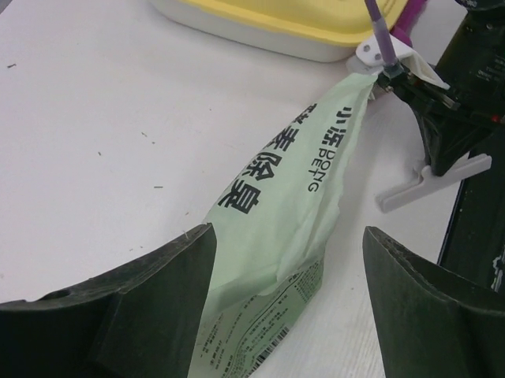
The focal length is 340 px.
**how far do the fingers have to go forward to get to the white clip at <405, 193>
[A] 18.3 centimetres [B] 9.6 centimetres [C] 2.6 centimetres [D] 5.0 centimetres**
A

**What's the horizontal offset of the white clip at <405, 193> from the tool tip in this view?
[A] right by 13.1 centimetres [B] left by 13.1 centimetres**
A

